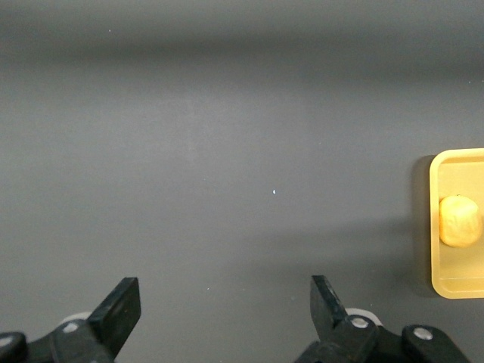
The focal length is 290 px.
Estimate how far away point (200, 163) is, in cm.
54.0
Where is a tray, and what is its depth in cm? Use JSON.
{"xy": [446, 283], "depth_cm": 52.9}
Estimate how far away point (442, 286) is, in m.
0.52
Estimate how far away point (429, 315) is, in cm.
54.7
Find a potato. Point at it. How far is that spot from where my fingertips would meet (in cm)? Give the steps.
Where the fingertips would meet: pixel (225, 295), depth: about 16.4 cm
Potato: pixel (460, 221), depth: about 48.3 cm
Forward = object depth - fingertip depth = 48.3 - 16.4 = 31.9 cm
Right of the fingertips: about 36.9 cm
Down from the fingertips: about -0.2 cm
Straight-line distance = sqrt(forward^2 + right^2 + down^2) = sqrt(31.9^2 + 36.9^2 + (-0.2)^2) = 48.8 cm
